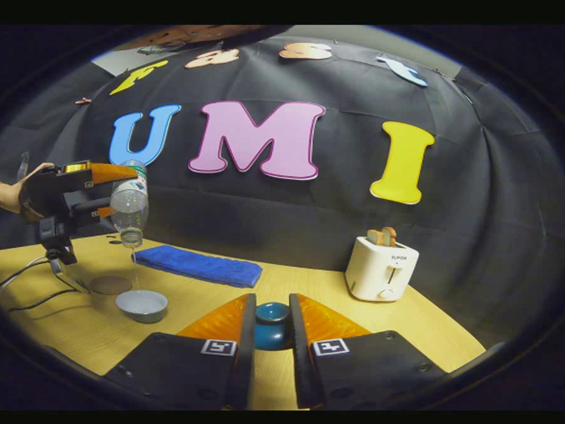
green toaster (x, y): No green toaster in this image.
the spot at <188, 142> distance from viewpoint: 50 centimeters.
camera-to-white toaster seen at <382, 268> distance: 34 centimeters.
the spot at <327, 342> distance from the folded blue cloth seen at <198, 265>: 45 centimeters.
